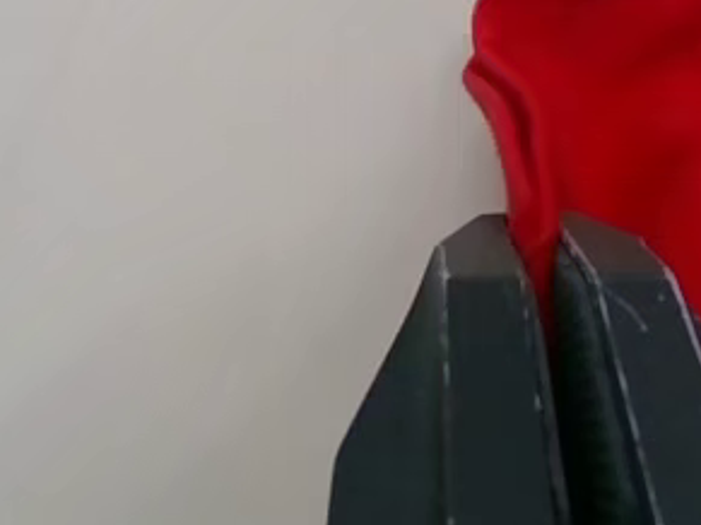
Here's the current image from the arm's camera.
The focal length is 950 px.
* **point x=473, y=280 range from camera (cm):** 7
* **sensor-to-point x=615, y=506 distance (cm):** 6
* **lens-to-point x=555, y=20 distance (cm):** 11
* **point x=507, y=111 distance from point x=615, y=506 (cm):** 5
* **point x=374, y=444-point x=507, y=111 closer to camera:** point x=374, y=444
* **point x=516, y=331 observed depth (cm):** 7
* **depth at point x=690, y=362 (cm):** 6
